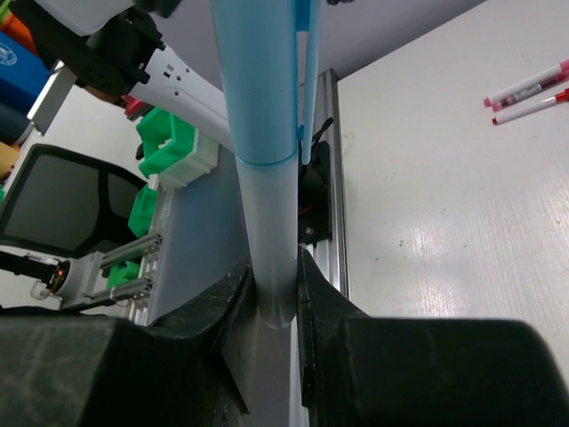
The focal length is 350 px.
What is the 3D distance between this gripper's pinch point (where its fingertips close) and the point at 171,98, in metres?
0.34

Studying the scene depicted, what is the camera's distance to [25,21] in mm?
317

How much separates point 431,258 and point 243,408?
0.42 metres

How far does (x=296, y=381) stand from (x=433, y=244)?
272mm

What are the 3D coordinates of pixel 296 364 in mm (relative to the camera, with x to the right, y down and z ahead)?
(8, 223, 510)

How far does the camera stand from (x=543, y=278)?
0.37 metres

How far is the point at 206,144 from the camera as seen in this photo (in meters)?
0.85

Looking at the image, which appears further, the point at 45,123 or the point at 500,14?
the point at 45,123

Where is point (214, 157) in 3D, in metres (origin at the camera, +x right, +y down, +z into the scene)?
(-0.191, -0.134, 0.871)

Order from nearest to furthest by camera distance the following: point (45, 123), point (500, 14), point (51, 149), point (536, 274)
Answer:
point (536, 274), point (500, 14), point (45, 123), point (51, 149)

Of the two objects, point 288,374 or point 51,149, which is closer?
point 288,374

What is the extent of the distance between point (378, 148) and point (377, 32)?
25.4cm

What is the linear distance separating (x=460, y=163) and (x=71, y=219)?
135.0 centimetres

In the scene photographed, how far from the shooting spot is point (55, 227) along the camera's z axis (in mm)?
1257

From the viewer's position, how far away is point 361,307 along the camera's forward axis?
487 millimetres

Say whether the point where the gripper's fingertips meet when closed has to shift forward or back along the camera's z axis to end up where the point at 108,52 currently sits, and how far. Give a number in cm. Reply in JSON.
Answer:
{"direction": "forward", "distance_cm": 21.3}

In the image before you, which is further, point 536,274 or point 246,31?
point 536,274

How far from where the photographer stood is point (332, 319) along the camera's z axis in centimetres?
7.5

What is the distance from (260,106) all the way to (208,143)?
0.83 meters

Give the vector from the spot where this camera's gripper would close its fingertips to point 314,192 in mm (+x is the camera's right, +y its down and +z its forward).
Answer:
(44, -51, 441)

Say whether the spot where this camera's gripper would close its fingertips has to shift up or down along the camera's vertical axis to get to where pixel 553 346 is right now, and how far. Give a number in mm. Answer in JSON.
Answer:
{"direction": "down", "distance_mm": 115}

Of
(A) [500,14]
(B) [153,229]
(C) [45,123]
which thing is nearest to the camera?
(A) [500,14]

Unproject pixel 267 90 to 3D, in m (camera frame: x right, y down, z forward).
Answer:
(-0.004, -0.022, 0.062)

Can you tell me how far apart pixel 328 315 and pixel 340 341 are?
45 millimetres

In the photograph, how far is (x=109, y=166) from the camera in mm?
1465

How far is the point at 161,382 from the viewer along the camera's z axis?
44mm

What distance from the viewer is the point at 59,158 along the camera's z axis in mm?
1339
